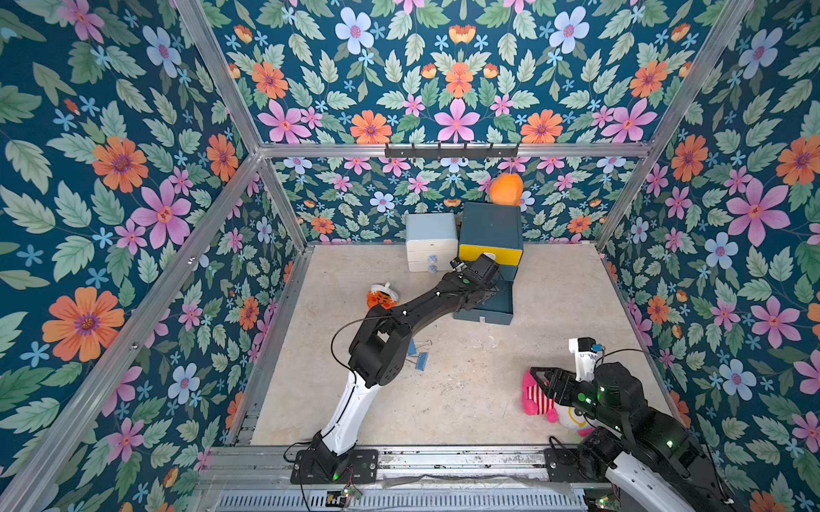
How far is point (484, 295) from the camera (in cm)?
87.5
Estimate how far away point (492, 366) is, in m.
0.923
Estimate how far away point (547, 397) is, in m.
0.653
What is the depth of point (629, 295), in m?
1.094
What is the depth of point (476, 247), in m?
0.943
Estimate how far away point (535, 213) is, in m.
1.167
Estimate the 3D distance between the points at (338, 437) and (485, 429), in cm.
38.0
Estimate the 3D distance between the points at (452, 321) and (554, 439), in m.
0.420
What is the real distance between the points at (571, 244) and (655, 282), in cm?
33.0
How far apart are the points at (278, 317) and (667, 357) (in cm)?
124.0
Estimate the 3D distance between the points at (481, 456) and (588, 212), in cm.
90.3
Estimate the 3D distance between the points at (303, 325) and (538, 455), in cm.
76.9
